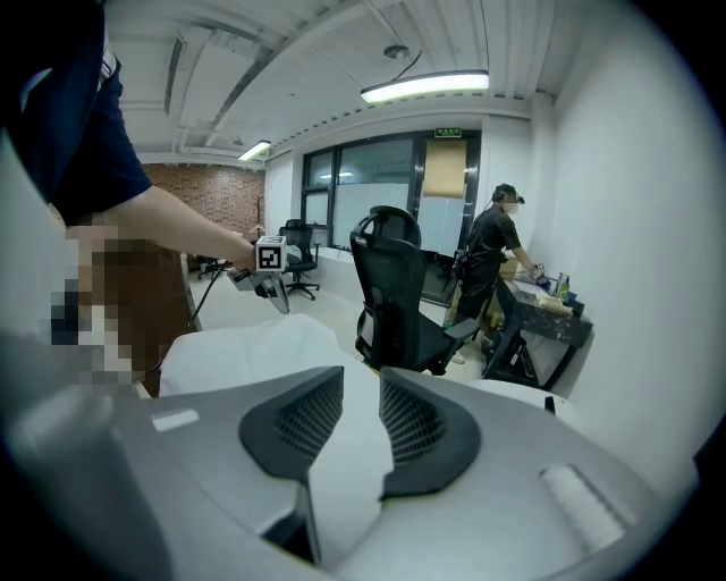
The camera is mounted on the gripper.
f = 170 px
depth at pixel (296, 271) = 227.2cm
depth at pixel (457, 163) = 192.4cm
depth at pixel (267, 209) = 406.7cm
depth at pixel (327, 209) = 336.3cm
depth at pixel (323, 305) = 231.5cm
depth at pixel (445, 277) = 256.1cm
